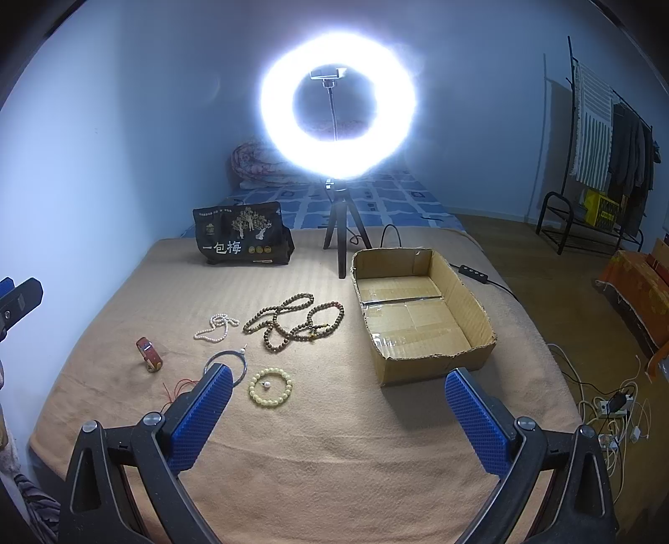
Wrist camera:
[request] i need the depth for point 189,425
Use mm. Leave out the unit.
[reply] 68
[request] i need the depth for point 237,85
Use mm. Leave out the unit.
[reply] 1059
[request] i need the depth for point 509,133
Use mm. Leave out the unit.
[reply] 1334
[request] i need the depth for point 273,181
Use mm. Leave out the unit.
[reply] 1202
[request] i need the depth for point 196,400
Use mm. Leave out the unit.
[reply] 78
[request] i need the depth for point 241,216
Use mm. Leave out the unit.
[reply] 529
